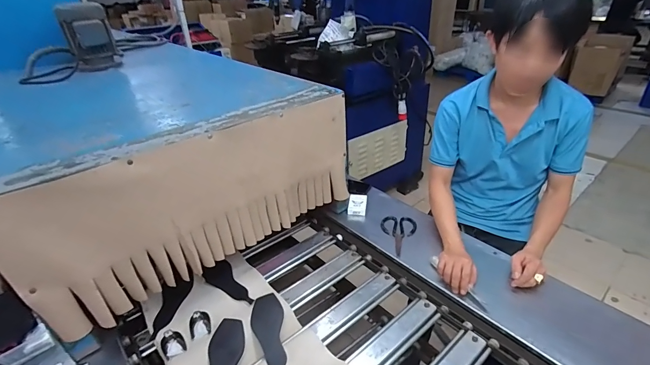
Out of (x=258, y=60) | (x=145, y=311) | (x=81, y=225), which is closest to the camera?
(x=81, y=225)

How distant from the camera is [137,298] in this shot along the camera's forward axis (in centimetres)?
80.1

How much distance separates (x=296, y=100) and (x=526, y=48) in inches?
22.51

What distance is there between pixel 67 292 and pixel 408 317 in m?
0.74

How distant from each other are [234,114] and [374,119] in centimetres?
145.9

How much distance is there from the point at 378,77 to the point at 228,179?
1485 mm

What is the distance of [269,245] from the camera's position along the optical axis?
1.17 m

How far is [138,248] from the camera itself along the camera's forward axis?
29.61 inches

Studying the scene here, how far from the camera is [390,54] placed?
2079 mm

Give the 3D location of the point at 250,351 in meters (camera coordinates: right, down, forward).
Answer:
(-0.171, 0.389, 0.786)

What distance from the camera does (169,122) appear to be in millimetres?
834

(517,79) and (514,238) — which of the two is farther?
(514,238)

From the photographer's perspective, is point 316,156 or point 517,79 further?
point 316,156

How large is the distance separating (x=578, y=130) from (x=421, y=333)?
686 mm

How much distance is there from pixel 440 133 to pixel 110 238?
897 millimetres

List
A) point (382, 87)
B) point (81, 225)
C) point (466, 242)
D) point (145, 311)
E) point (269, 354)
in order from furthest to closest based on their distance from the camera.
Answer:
point (382, 87) → point (466, 242) → point (145, 311) → point (269, 354) → point (81, 225)

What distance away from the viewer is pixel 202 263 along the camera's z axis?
866mm

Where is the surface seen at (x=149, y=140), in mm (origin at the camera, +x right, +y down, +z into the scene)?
(-369, -87, 739)

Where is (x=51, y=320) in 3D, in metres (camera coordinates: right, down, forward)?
(-0.542, 0.274, 0.696)

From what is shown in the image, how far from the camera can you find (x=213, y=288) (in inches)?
37.49

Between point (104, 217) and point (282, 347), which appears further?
point (282, 347)

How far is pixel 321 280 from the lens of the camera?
972 mm

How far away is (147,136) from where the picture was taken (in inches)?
29.85
